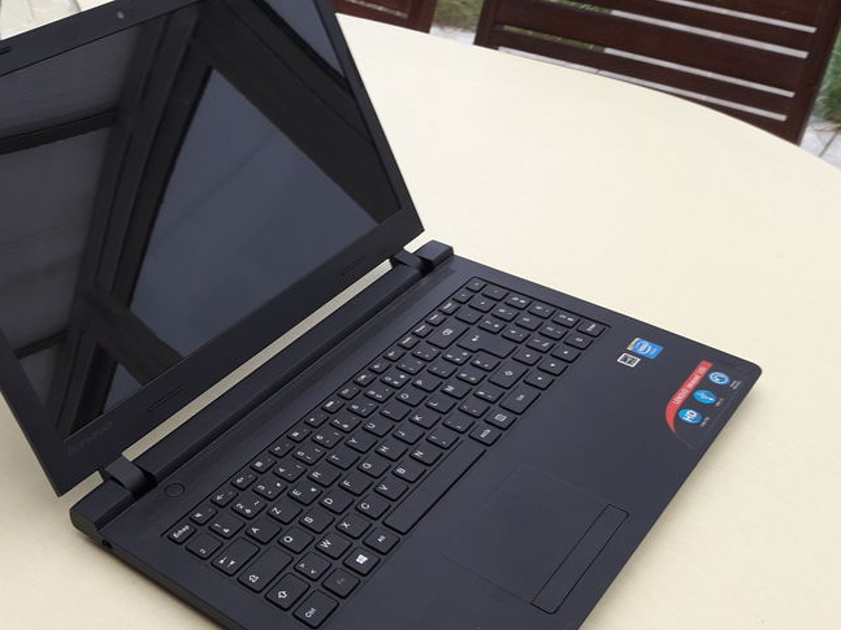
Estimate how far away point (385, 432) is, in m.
0.666
